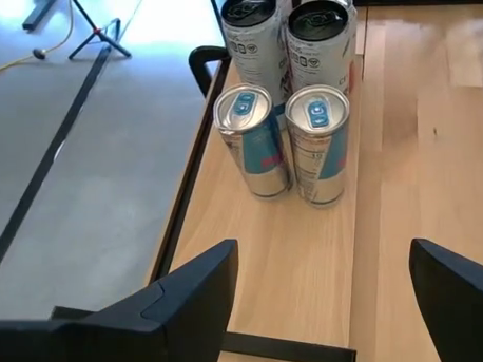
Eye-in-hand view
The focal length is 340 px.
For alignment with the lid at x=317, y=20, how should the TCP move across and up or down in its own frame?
right 1 cm, up 10 cm
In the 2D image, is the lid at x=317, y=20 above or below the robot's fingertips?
above
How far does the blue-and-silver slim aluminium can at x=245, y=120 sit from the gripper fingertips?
20 cm
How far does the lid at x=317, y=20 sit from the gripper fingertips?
26 cm
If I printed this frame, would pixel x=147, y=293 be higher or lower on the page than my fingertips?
lower
